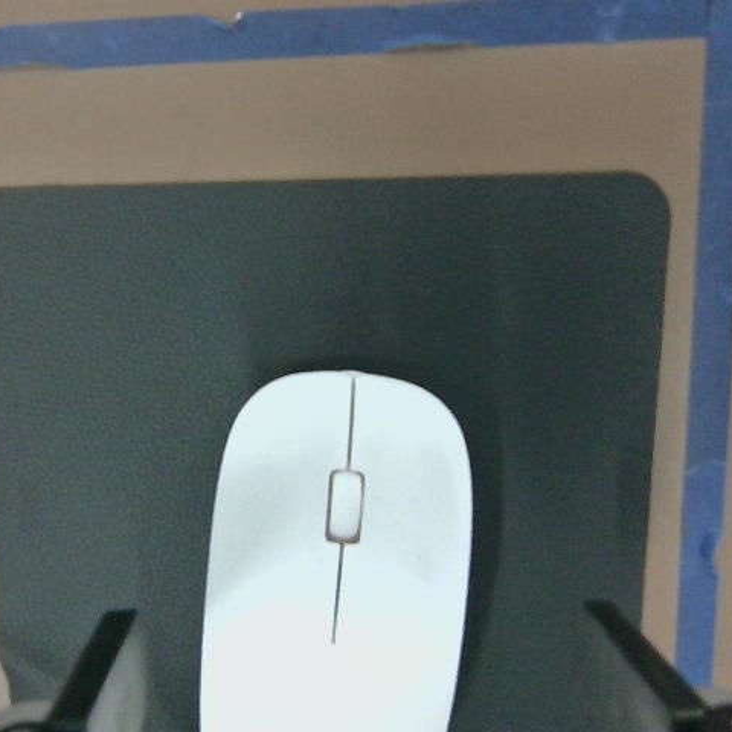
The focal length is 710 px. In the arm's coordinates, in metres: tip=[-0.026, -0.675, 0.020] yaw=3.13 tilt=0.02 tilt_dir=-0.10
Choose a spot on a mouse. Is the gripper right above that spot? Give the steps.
Mouse: at (340, 549)
Going straight down, the gripper lands at: (354, 621)
Error right in the picture ≈ -0.003 m
Error up in the picture ≈ 0.018 m
Picture right, in the arm's axes = (cos(yaw), sin(yaw)) = (cos(3.13), sin(3.13)) = (-1.000, 0.012)
Picture up, in the arm's axes = (-sin(yaw), cos(yaw)) = (-0.012, -1.000)
Move = error right × picture right + error up × picture up = -0.003 × (-1.000, 0.012) + 0.018 × (-0.012, -1.000) = (0.003, -0.018) m
Goal = tip + move = (-0.026, -0.675) + (0.003, -0.018) = (-0.023, -0.693) m
Distance to move = √(0.003² + (-0.018)²) = 0.018 m
Lined up (within 0.02 m)? 0.018 < 0.02, so yes
